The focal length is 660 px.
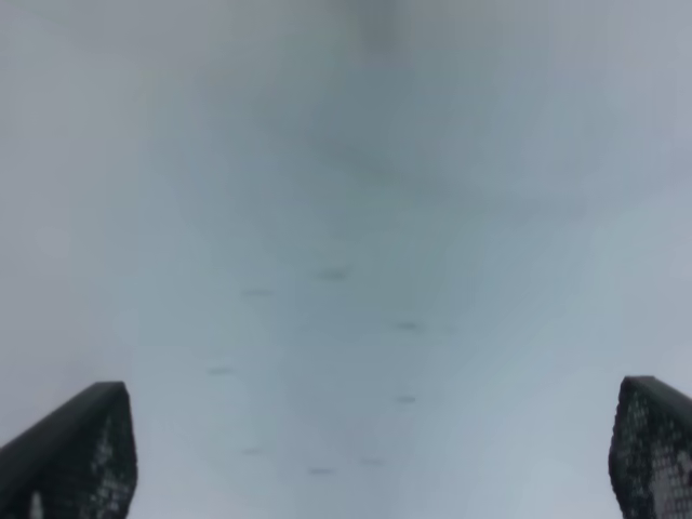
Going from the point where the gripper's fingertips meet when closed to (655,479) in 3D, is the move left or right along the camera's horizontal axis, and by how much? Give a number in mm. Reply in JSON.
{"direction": "right", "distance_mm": 50}

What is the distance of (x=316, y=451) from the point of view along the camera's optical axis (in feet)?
0.88

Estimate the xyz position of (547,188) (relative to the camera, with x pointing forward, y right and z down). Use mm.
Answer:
(251, 75, -27)

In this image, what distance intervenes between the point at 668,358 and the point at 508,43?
0.14 metres

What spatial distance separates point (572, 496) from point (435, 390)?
0.07m

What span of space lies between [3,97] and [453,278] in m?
0.18

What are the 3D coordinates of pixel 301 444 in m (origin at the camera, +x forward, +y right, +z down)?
(0.267, -0.019, 0.075)

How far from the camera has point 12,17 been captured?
238mm

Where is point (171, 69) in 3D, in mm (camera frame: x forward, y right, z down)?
(242, -65, -70)

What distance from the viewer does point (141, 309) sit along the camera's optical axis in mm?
257

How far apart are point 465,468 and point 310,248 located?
110mm

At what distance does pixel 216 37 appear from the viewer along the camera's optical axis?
240 millimetres

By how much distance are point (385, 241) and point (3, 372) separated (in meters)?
0.16

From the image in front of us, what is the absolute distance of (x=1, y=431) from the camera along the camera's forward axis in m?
0.27

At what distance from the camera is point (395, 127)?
24.6cm

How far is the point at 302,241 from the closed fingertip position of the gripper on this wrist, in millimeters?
140

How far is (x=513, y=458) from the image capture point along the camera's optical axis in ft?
0.88

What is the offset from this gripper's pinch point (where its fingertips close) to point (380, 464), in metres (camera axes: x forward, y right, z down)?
(0.149, 0.010, 0.053)

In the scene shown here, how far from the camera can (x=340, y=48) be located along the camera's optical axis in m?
0.24

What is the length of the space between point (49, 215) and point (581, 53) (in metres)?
0.21

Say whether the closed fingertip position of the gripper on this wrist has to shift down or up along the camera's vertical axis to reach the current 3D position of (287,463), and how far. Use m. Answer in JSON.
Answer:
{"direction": "down", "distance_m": 0.052}

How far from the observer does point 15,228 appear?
0.826 feet
